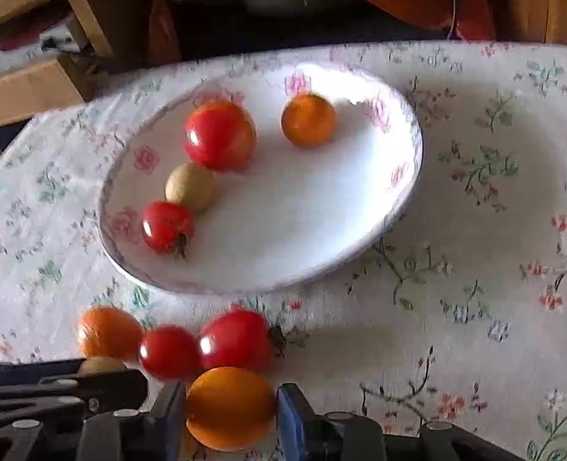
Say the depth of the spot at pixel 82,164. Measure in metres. 0.343 m.
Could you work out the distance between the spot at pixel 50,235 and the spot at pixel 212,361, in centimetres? 17.9 cm.
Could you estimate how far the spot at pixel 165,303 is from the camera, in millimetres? 241 mm.
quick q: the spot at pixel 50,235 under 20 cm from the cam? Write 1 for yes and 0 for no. 0
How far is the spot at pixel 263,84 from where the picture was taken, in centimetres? 30.7 cm.
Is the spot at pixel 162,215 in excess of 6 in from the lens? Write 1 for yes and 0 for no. 1
